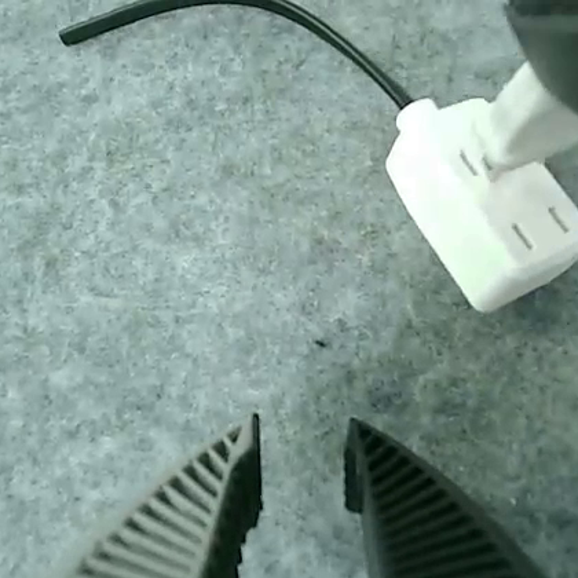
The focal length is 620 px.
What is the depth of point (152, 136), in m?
0.189
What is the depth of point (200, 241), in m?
0.178
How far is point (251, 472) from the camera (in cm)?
11.4
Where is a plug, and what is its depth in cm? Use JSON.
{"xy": [505, 230], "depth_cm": 14.1}
